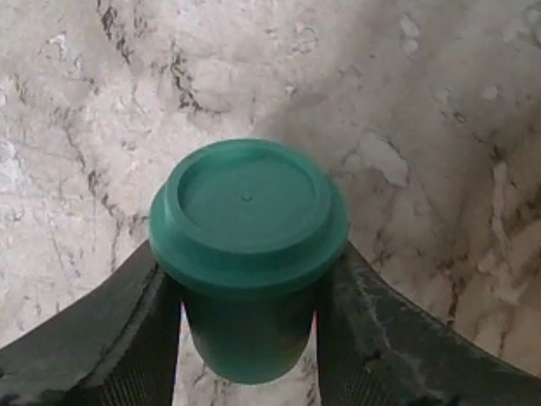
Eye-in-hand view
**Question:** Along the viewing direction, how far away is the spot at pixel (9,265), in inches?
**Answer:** Estimated at 7.1 in.

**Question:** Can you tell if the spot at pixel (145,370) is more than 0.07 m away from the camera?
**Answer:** yes

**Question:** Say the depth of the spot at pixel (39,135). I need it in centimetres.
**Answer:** 16.4 cm from the camera.

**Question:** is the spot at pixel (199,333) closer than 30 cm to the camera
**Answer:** yes

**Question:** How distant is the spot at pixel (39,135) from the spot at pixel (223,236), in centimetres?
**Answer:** Around 7.2 cm, point to point.

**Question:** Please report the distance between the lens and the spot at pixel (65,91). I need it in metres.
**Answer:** It's about 0.160 m away.

